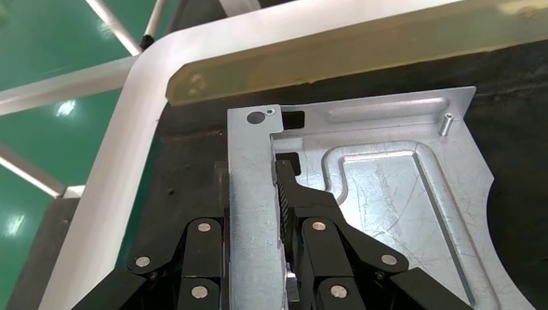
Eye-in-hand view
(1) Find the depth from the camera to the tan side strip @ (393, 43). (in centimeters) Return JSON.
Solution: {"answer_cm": 24.9}
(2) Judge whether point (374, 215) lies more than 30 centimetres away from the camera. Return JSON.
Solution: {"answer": false}
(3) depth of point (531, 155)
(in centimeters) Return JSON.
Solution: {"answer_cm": 19.3}
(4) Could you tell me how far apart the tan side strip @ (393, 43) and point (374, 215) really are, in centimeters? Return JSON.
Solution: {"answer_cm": 11.4}
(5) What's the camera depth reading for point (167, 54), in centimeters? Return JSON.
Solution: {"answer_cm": 39.6}
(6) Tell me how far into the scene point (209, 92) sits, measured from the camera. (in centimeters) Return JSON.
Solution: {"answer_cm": 27.9}
